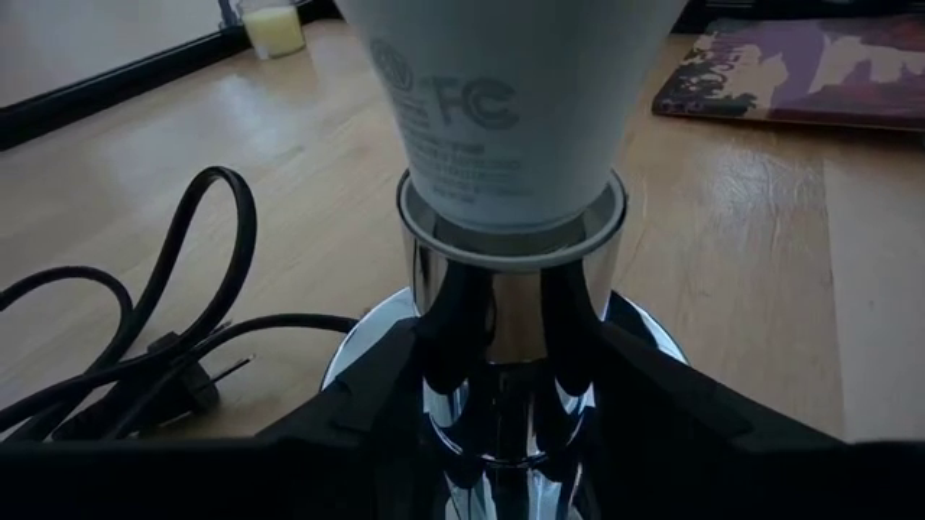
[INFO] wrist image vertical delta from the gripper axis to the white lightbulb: up: 2.3 in
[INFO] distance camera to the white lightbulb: 2.0 in
